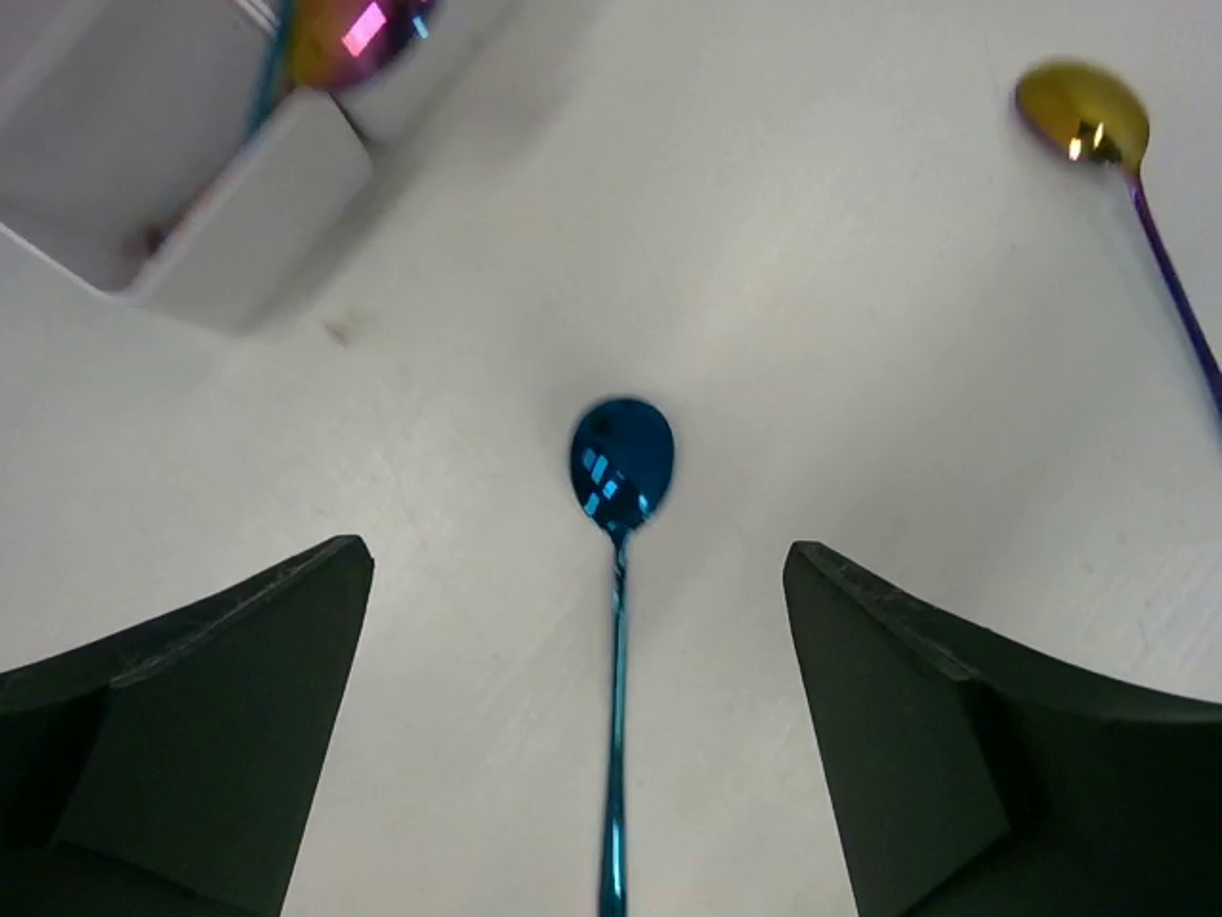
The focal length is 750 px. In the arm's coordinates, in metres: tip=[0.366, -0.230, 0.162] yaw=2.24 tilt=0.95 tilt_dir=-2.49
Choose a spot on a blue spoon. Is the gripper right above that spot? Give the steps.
Blue spoon: at (621, 465)
Where the gripper would land: (584, 537)
Error right in the image: about 0.013 m
Error up in the image: about 0.026 m
Image right, in the arm's axes = (cos(yaw), sin(yaw)) = (cos(2.24), sin(2.24)) = (-0.620, 0.784)
Image up, in the arm's axes = (-sin(yaw), cos(yaw)) = (-0.784, -0.620)
Move = error right * image right + error up * image up = 0.013 * (-0.620, 0.784) + 0.026 * (-0.784, -0.620) = (-0.028, -0.006) m
New position = tip + move = (0.366, -0.230) + (-0.028, -0.006) = (0.338, -0.236) m
Length of the move = sqrt((-0.028)^2 + (-0.006)^2) = 0.029 m
Lined up (within 0.02 m)? 0.029 >= 0.02, so no
